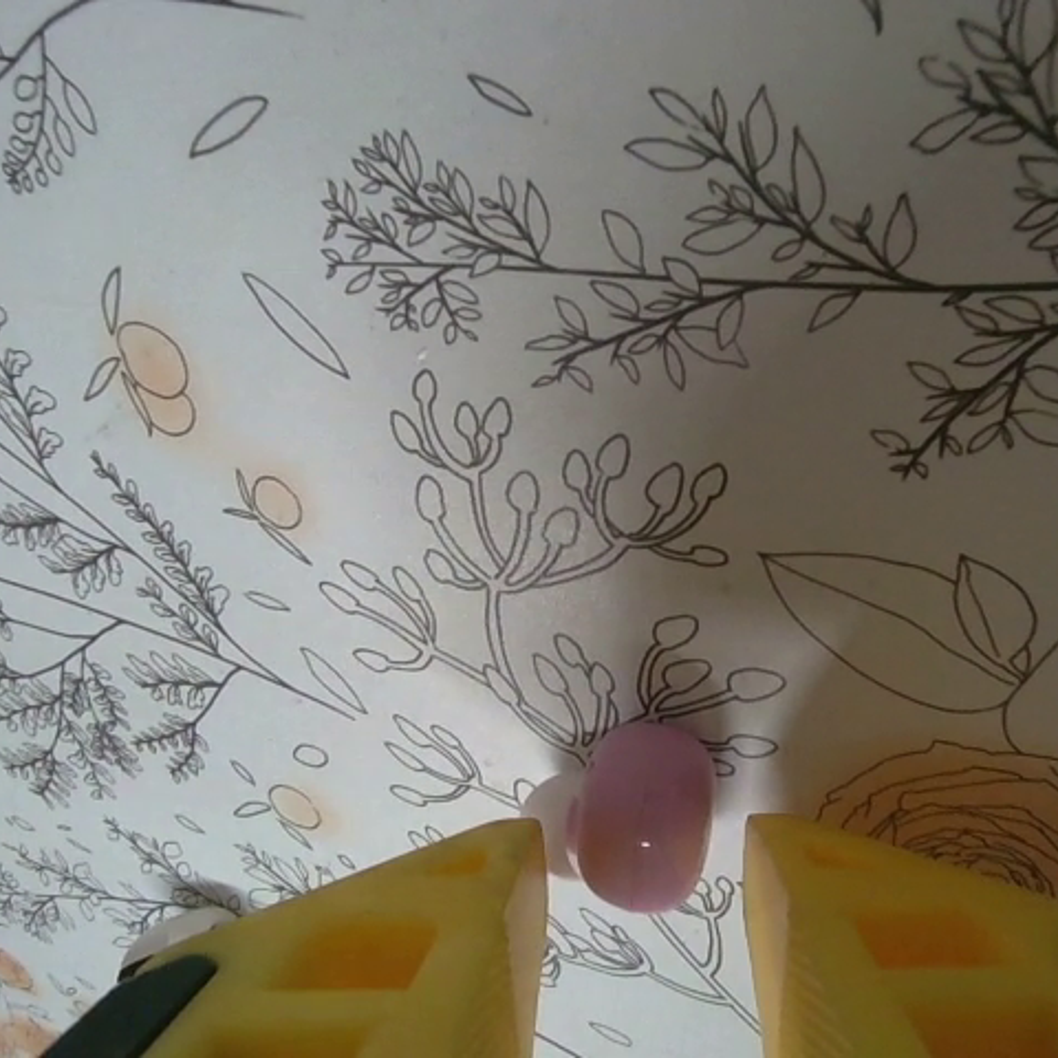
Set the gripper width for the small glossy pink plastic earbud: how wide is it?
=> It measures about 1.5 centimeters.
